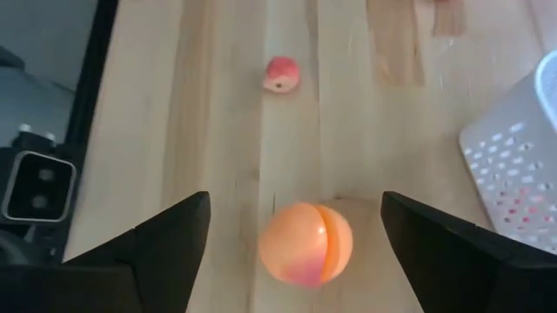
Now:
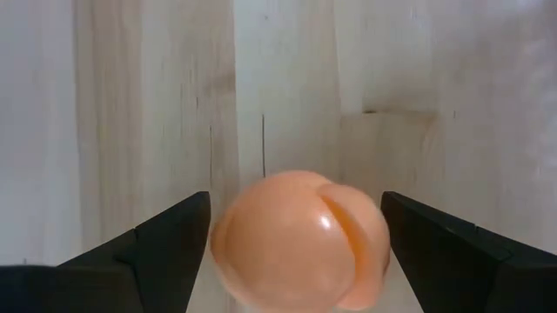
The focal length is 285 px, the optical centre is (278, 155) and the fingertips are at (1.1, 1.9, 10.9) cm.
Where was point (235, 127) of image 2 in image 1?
[257, 202]
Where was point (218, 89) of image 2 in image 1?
[248, 178]
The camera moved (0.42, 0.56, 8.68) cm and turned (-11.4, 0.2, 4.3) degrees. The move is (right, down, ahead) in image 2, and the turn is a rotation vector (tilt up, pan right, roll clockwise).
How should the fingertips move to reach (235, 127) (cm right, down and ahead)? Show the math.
Match in image 1: (257, 202)
Lens distortion: small
Corrected for the turn = (257, 202) rotated by (11.4, -0.2, -4.3) degrees = (258, 146)
Shift in x = 258 - 235 = 23 px
Pixels from centre = 258 - 278 = -20 px
Depth = (focal length * move right - pixels from centre * move ahead) / shift = (285 * 0.42 - (-20) * 8.68) / 23 = (119.7 - (-173.6)) / 23 = 293.3 / 23 = 12.8 cm
Right of the camera = (x - centre x) * depth / focal length = (235 - 278) * 12.8 / 285 = -1.9 cm
Down from the camera = (y - centre y) * depth / focal length = (127 - 155) * 12.8 / 285 = -1.3 cm
From the fingertips = (right, down, depth) - fingertips = (-1.9, -1.3, 12.8) - (1.1, 1.9, 10.9) = (-3.0, -3.2, 1.9) cm
Between the fingers? no
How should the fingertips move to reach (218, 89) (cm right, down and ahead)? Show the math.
Match in image 1: (248, 178)
Lens distortion: small
Corrected for the turn = (248, 178) rotated by (11.4, -0.2, -4.3) degrees = (247, 123)
Shift in y = 123 - 89 = 34 px
Pixels from centre = 123 - 155 = -32 px
Depth = (focal length * move down - pixels from centre * move ahead) / shift = (285 * 0.56 - (-32) * 8.68) / 34 = (159.6 - (-277.76)) / 34 = 437.36 / 34 = 12.9 cm
Right of the camera = (x - centre x) * depth / focal length = (218 - 278) * 12.9 / 285 = -2.7 cm
Down from the camera = (y - centre y) * depth / focal length = (89 - 155) * 12.9 / 285 = -3.0 cm
From the fingertips = (right, down, depth) - fingertips = (-2.7, -3.0, 12.9) - (1.1, 1.9, 10.9) = (-3.8, -4.9, 2.0) cm
Between the fingers? no
